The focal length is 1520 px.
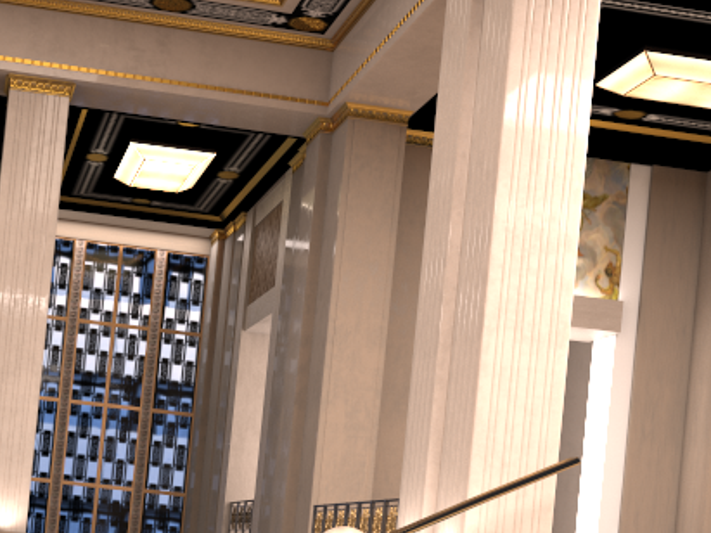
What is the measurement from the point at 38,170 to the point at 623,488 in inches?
316

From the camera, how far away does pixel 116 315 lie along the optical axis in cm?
2514

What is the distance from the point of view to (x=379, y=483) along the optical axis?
718 inches

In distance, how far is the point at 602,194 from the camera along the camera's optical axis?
19.7 metres

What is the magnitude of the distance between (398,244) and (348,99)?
6.23 ft

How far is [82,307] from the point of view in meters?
25.0

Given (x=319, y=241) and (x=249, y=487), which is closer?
(x=319, y=241)

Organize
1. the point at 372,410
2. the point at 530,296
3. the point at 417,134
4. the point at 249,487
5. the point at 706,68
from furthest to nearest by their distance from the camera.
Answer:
the point at 249,487 → the point at 417,134 → the point at 372,410 → the point at 706,68 → the point at 530,296

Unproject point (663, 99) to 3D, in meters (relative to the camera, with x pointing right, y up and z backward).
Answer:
(3.20, 1.70, -17.23)

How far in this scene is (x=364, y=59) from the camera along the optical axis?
56.6 ft

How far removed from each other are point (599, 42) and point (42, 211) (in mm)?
6358

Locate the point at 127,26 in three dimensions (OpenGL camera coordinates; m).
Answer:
(-2.66, 2.76, -18.18)

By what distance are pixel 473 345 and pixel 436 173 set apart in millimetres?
2147

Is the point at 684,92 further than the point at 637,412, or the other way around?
the point at 637,412

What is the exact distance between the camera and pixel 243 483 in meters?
22.6

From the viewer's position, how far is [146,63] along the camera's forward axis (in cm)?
1817

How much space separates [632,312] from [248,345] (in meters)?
6.09

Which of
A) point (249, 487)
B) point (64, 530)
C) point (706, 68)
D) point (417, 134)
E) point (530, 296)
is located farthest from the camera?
point (64, 530)

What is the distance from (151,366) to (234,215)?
295 centimetres

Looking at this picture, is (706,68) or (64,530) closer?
(706,68)

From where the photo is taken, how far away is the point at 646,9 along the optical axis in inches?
604

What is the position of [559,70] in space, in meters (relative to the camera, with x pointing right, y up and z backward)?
(1.54, 1.48, -12.52)

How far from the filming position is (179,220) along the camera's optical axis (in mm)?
24844
